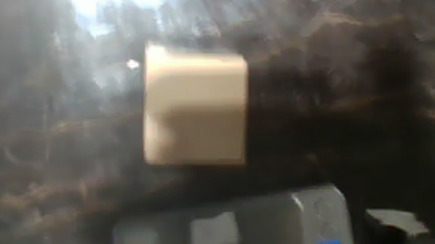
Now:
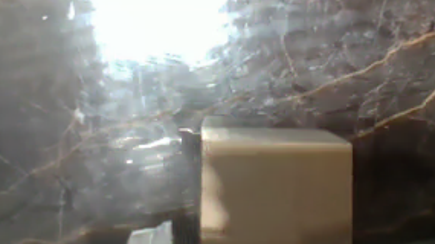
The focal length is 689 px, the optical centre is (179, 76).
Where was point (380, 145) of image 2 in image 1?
[273, 65]
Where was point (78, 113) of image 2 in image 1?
[57, 39]
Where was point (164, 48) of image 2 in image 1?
out of view
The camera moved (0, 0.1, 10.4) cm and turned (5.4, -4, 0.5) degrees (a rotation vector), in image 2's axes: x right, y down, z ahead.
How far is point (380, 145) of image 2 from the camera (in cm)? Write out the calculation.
Same point in image 1: (273, 65)
Lens distortion: small
Corrected for the turn = (273, 65) rotated by (-5.4, 4, -0.5) degrees = (323, 129)
Shift in x = 323 - 380 = -57 px
Pixels from centre = 323 - 179 = 144 px
Depth = (focal length × move right - pixels from centre × move ahead) / shift = (689 × 0 - 144 × 10.4) / (-57) = (0 - 1497.6) / (-57) = -1497.6 / (-57) = 26.3 cm
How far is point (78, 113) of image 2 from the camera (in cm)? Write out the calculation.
Same point in image 1: (57, 39)
Lens distortion: small
Corrected for the turn = (57, 39) rotated by (-5.4, 4, -0.5) degrees = (106, 105)
Shift in x = 106 - 78 = 28 px
Pixels from centre = 106 - 179 = -73 px
Depth = (focal length × move right - pixels from centre × move ahead) / shift = (689 × 0 - (-73) × 10.4) / 28 = (0 - (-759.2)) / 28 = 759.2 / 28 = 27.1 cm
